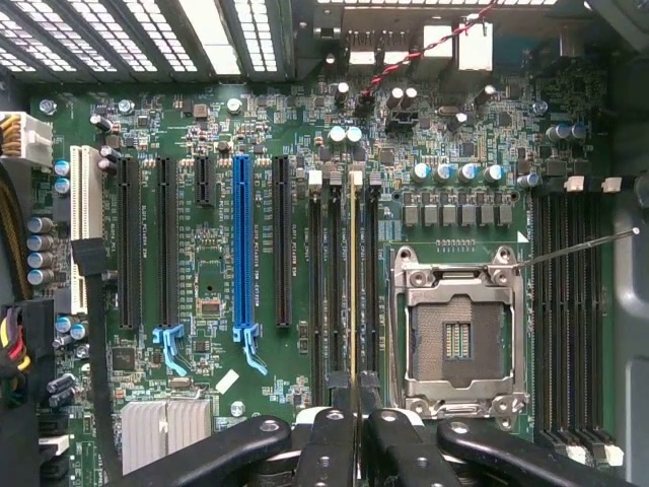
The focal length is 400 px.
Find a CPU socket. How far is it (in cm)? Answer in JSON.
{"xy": [462, 309], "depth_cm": 22.0}
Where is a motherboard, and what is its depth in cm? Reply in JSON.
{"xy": [309, 230], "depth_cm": 21.8}
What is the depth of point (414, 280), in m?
0.216
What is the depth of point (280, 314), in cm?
21.1
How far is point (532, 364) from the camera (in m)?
0.224
